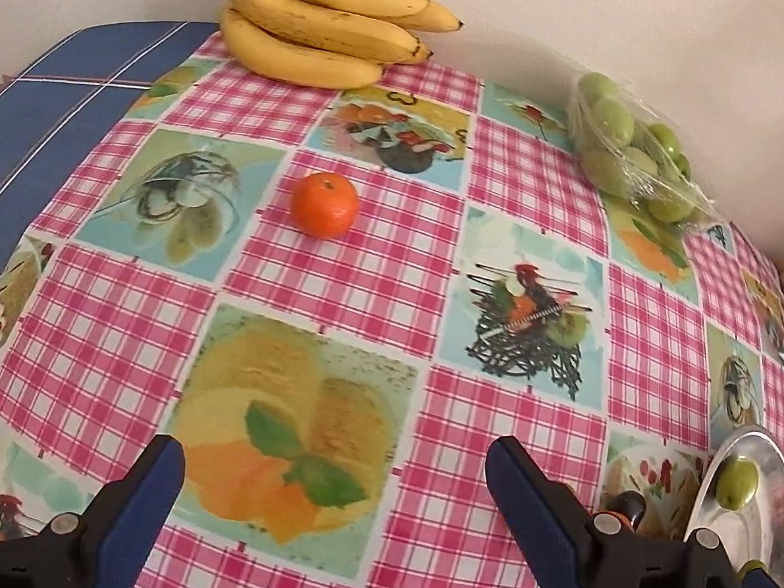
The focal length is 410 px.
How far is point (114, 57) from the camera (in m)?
0.336
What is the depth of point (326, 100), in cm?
30.3
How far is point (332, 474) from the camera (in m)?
0.186
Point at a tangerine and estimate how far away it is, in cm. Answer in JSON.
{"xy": [325, 205], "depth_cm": 21.5}
